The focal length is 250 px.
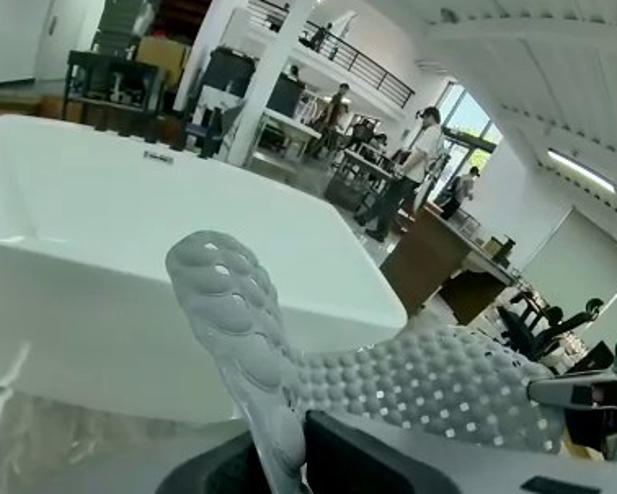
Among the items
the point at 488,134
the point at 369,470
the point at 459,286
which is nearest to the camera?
the point at 369,470

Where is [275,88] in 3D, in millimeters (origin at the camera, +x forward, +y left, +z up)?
(2888, 396, 1997)

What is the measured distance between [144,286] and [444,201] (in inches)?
219.34

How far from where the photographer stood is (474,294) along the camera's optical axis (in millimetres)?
1726

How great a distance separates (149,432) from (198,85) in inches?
139.34

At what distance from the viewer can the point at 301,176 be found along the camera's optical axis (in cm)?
373.7

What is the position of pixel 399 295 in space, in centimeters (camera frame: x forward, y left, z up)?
(153.5, -59.3, -30.8)

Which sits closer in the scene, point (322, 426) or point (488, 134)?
point (322, 426)

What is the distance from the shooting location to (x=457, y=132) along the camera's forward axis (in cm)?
503.0

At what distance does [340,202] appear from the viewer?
11.992 feet

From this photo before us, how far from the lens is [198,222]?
0.501 metres

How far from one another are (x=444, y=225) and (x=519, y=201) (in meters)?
4.662

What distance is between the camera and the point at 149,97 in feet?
7.525

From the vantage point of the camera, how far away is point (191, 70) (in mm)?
2552

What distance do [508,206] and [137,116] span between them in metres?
6.388

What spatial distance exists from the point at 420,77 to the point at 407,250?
5.456 meters

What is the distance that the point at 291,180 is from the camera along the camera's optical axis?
3.513 meters

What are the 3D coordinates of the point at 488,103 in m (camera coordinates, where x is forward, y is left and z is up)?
(3.395, -2.945, 2.474)

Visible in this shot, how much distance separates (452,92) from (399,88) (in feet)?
4.189

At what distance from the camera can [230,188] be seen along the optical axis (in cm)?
75.9

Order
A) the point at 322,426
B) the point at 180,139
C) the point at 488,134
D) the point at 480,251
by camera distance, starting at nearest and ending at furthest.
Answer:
the point at 322,426, the point at 480,251, the point at 180,139, the point at 488,134

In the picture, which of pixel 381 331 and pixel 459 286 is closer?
pixel 381 331
